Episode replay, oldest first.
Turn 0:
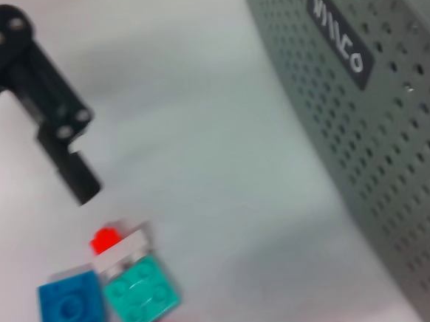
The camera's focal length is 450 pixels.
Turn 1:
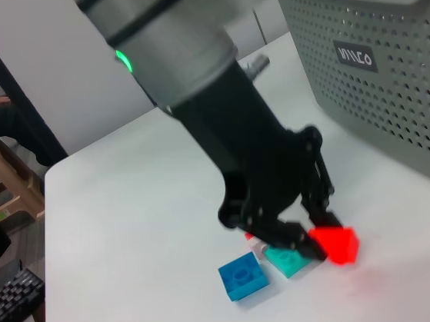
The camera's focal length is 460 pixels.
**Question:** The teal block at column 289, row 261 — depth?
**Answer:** about 13.9 inches

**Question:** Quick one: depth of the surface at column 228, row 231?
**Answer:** about 16.9 inches

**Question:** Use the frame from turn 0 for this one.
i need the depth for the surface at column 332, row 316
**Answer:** about 9.7 inches

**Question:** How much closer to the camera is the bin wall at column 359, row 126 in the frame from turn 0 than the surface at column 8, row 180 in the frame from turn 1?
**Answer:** 84.0 inches

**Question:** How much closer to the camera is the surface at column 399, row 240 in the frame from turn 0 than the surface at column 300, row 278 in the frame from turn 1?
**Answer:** 5.2 inches

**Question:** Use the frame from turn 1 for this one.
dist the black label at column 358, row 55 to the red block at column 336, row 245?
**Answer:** about 6.0 inches

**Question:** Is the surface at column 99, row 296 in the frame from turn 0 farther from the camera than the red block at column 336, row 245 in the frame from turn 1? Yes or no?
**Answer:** no

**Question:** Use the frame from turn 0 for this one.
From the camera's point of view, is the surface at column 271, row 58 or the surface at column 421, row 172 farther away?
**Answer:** the surface at column 271, row 58

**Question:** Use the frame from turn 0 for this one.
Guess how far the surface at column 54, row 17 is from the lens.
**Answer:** about 14.0 inches

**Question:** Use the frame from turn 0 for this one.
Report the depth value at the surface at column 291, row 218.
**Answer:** about 10.7 inches

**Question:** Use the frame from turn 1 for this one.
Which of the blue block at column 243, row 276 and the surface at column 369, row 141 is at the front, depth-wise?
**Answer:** the blue block at column 243, row 276

